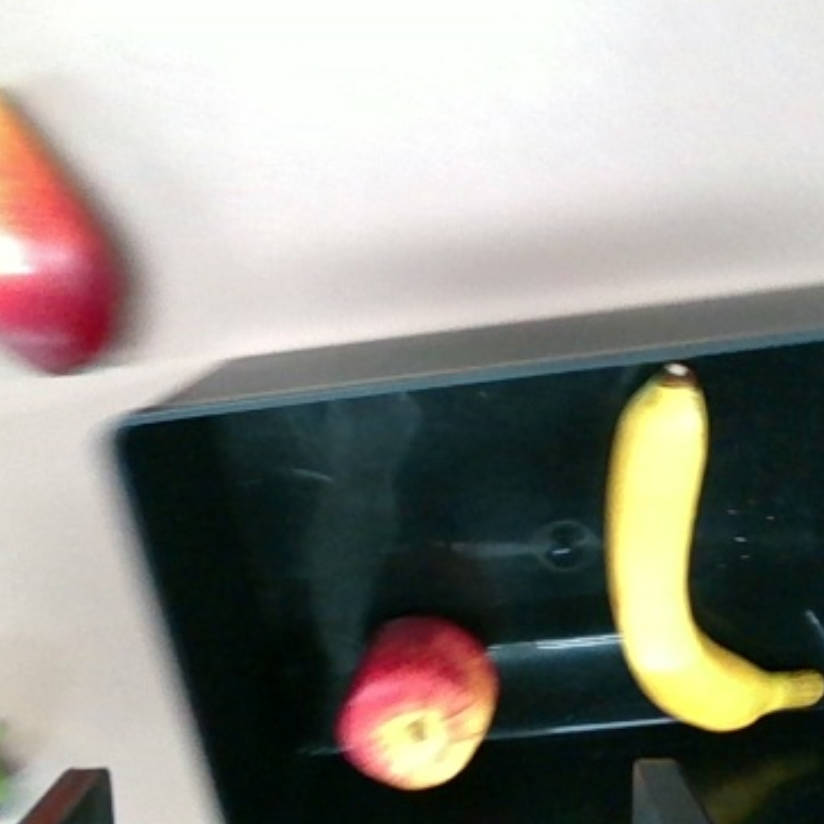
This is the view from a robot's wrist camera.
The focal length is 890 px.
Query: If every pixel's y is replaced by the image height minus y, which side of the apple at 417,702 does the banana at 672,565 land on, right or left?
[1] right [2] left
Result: [1] right
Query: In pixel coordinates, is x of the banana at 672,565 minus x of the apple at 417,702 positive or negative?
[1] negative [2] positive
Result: [2] positive
